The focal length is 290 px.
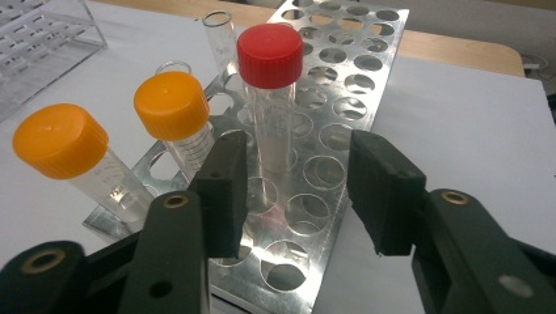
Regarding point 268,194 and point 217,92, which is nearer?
point 268,194

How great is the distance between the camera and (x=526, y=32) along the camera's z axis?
1619 mm

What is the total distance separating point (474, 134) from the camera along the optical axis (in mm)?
247

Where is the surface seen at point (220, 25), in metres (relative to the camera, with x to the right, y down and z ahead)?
(-0.029, -0.066, 0.143)

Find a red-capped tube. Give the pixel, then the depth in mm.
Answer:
(272, 92), 94 mm

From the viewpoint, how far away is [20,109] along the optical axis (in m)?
0.274

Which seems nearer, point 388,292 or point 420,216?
point 420,216

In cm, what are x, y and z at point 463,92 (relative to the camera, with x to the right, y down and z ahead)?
(18.4, -6.4, 28.1)

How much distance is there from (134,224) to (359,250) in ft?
0.446

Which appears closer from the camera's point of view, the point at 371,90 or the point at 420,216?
the point at 420,216

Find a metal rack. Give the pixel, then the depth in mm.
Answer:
(354, 72), 179 mm

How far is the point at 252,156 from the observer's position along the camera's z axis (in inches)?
5.39

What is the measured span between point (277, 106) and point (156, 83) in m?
0.040

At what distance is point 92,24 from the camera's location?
0.314 m

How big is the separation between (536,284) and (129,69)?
35.5 centimetres

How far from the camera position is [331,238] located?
11.4 centimetres

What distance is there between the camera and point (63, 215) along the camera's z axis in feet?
0.669

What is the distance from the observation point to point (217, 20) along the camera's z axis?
145mm

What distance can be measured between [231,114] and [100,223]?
8.2cm
